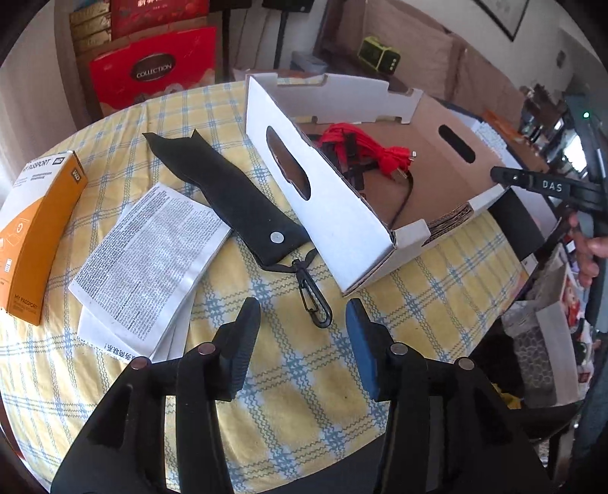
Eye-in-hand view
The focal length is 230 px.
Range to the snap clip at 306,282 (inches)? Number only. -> 5.5
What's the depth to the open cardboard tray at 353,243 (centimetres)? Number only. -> 11.1
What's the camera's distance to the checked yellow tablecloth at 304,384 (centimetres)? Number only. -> 10.9
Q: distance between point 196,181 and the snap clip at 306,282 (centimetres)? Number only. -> 11.1
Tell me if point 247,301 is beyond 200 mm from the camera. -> No
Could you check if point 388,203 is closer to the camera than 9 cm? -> No
